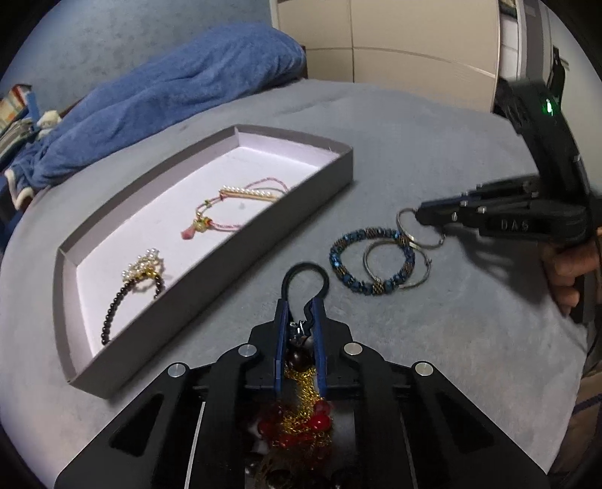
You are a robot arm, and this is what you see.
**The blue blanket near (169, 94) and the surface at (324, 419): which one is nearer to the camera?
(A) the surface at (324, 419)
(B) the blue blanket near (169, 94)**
A

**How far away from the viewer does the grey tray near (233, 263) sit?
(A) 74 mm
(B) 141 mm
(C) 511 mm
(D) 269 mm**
B

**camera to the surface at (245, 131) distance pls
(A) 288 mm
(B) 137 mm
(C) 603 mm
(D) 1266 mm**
A

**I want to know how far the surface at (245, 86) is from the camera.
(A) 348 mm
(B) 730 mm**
B

